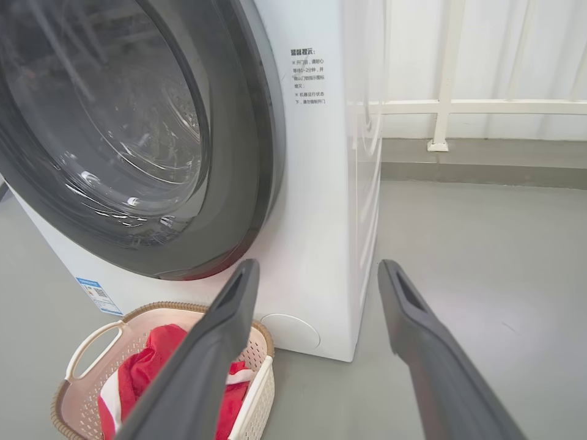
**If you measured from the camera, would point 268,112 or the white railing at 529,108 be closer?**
point 268,112

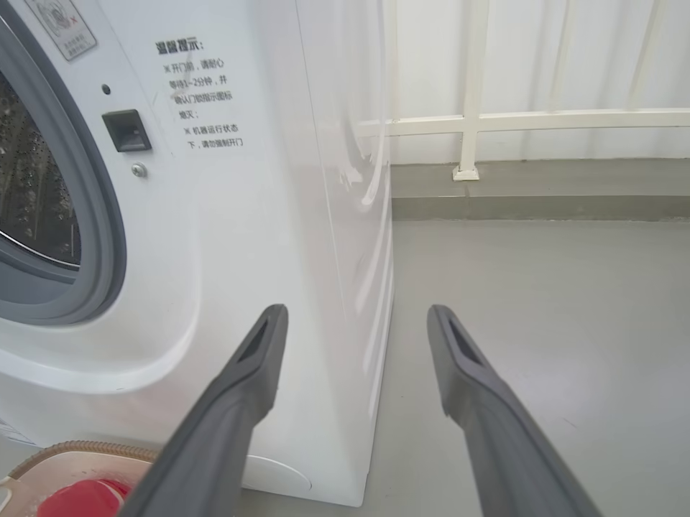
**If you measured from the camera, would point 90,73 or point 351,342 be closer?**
point 90,73

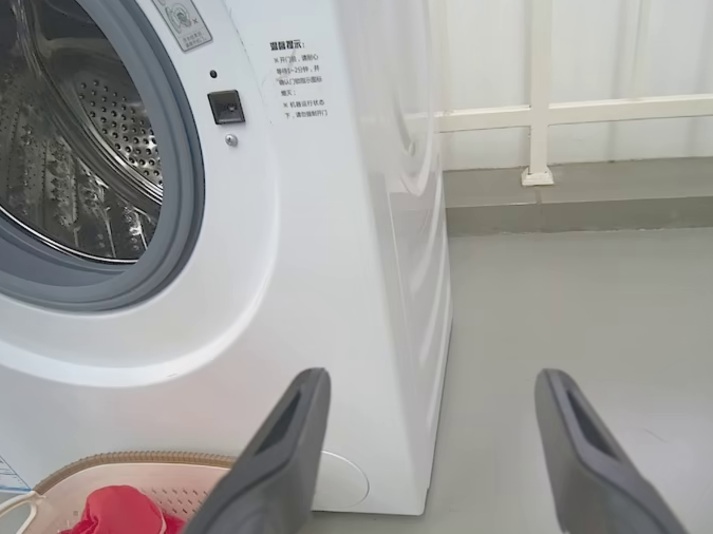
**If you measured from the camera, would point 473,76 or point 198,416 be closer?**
point 198,416

